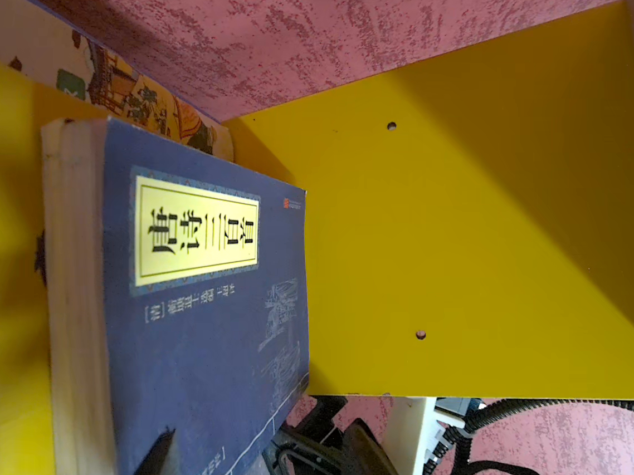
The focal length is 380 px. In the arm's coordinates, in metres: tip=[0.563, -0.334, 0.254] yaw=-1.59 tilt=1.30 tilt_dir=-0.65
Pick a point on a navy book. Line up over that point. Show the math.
Navy book: pixel (205, 354)
Where the gripper would land: (136, 448)
Offset right in the picture ≈ 0.031 m
Offset up in the picture ≈ 0.028 m
Picture right, in the arm's axes = (cos(yaw), sin(yaw)) = (cos(-1.59), sin(-1.59)) = (-0.019, -1.000)
Picture up, in the arm's axes = (-sin(yaw), cos(yaw)) = (1.000, -0.019)
Move = offset right · picture right + offset up · picture up = 0.031 · (-0.019, -1.000) + 0.028 · (1.000, -0.019) = (0.027, -0.032) m
New position = tip + move = (0.563, -0.334) + (0.027, -0.032) = (0.590, -0.366) m
Distance to move = √(0.027² + (-0.032)²) = 0.042 m
Already lined up (within 0.02 m)? 0.042 ≥ 0.02, so no
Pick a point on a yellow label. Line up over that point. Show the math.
Yellow label: pixel (196, 230)
Where the gripper would land: (136, 448)
Offset right in the picture ≈ 0.013 m
Offset up in the picture ≈ 0.068 m
Picture right, in the arm's axes = (cos(yaw), sin(yaw)) = (cos(-1.59), sin(-1.59)) = (-0.019, -1.000)
Picture up, in the arm's axes = (-sin(yaw), cos(yaw)) = (1.000, -0.019)
Move = offset right · picture right + offset up · picture up = 0.013 · (-0.019, -1.000) + 0.068 · (1.000, -0.019) = (0.068, -0.014) m
New position = tip + move = (0.563, -0.334) + (0.068, -0.014) = (0.631, -0.348) m
Distance to move = √(0.068² + (-0.014)²) = 0.069 m
Already lined up (within 0.02 m)? 0.069 ≥ 0.02, so no
